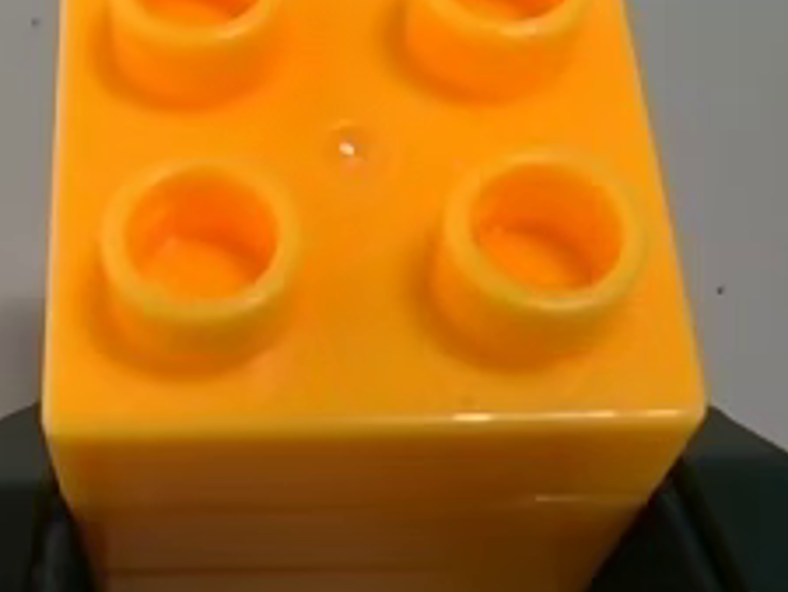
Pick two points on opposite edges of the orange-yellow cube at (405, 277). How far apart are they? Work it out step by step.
Real size ≈ 3.4 cm
Edge pixels: (51, 286), (677, 271)
Size in pixels = √((677 - 51)² + (286 - 271)²) = 626 px
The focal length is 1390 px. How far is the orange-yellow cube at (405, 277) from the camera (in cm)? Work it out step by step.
Distance = focal length × real size / size in pixels = 1390 × 3.4 / 626 = 7.5 cm
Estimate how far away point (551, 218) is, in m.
0.075
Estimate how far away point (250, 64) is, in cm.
8.0
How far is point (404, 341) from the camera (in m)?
0.073
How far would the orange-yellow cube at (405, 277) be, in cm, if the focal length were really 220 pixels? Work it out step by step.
Distance = focal length × real size / size in pixels = 220 × 3.4 / 626 = 1.2 cm
